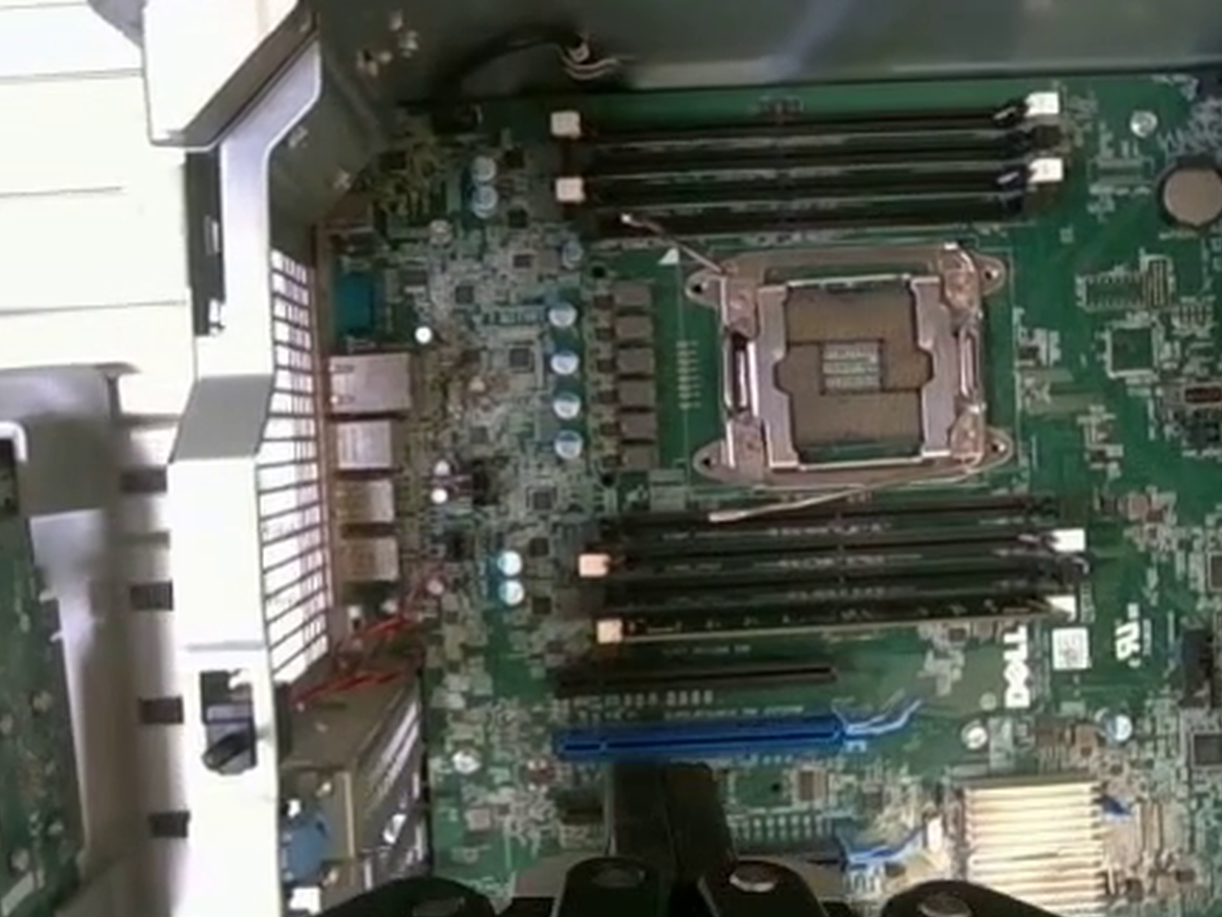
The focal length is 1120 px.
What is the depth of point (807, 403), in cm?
35.4
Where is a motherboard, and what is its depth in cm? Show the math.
Location: (821, 442)
Endpoints: (807, 89), (816, 861)
Span in pixels = √((816 − 807)² + (861 − 89)²) = 772 px
Physical span ≈ 24.7 cm
Depth = focal length × physical span / span in pixels = 1120 × 24.7 / 772 = 35.8 cm
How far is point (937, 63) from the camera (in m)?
0.345
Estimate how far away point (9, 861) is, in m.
0.320
